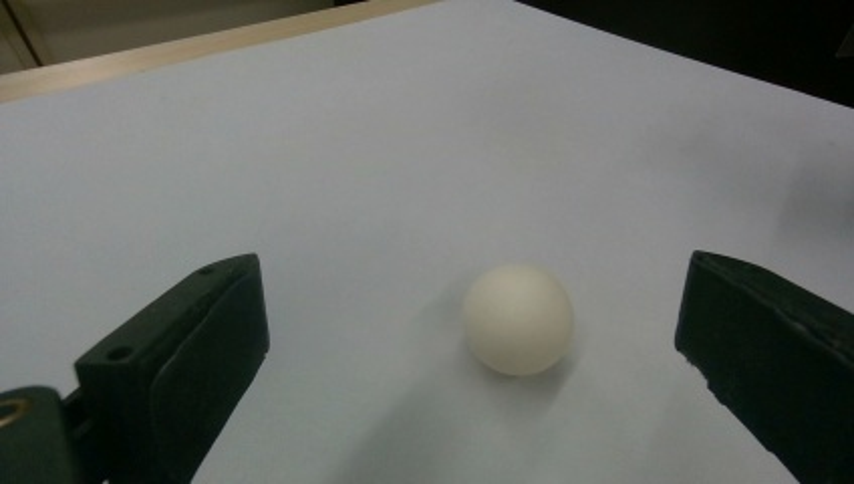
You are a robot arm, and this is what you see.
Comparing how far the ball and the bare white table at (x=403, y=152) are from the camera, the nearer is the ball.
